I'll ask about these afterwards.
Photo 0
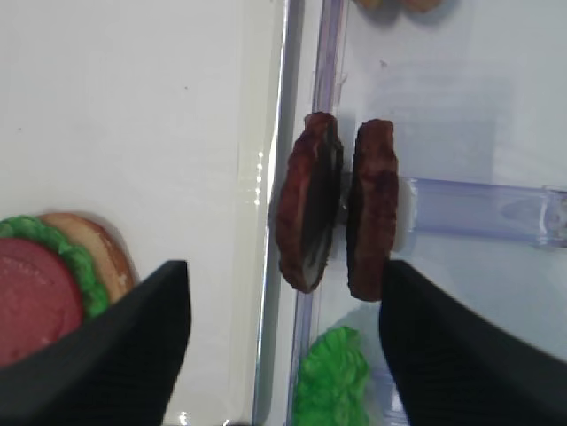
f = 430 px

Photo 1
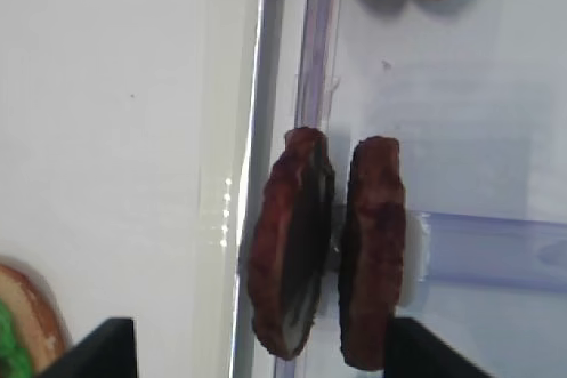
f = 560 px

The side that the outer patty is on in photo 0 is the right.
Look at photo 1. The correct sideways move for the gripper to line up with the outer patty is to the right.
